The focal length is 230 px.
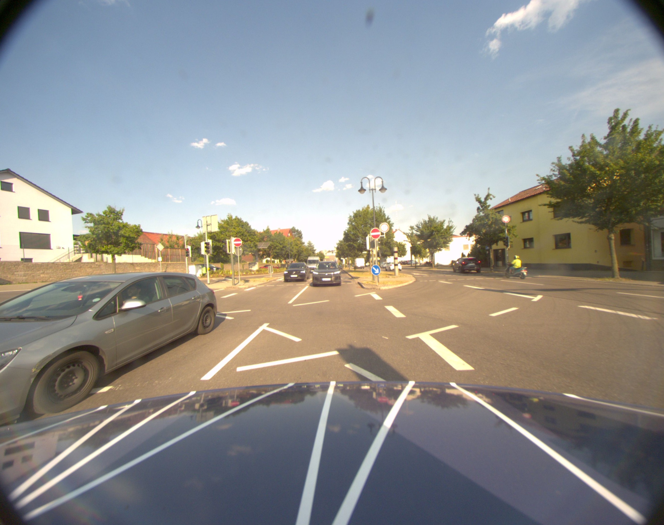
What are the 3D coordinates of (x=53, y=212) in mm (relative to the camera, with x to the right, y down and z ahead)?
(-34027, -6341, 28339)

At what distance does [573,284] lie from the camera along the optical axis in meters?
13.3

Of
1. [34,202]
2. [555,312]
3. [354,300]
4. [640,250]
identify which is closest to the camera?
[555,312]

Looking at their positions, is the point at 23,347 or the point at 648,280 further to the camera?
the point at 648,280

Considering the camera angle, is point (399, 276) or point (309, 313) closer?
point (309, 313)

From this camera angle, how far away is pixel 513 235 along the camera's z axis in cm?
2107

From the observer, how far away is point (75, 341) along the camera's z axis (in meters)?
2.73

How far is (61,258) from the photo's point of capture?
28791 millimetres

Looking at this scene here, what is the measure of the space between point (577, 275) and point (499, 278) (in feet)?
16.3

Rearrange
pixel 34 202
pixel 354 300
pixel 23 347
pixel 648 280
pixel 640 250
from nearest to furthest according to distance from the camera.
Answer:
pixel 23 347 → pixel 354 300 → pixel 648 280 → pixel 640 250 → pixel 34 202

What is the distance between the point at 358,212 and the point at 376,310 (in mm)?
20025

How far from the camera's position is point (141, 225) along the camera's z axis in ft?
74.6

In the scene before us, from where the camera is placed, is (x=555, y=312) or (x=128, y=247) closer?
(x=555, y=312)

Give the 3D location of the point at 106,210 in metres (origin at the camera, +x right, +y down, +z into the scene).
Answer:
(-20.09, -4.87, 20.65)

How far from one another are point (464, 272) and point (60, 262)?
4261 centimetres

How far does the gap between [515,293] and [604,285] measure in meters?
6.45

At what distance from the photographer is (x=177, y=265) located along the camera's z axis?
38439mm

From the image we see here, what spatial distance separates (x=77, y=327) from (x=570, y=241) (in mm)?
31226

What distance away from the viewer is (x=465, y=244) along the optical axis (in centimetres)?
4305

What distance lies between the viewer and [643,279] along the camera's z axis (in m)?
13.1

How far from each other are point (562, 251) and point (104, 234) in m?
40.0

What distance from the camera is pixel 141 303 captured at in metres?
3.80

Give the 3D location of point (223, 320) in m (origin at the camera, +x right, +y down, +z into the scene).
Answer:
(-3.37, 1.69, 7.16)
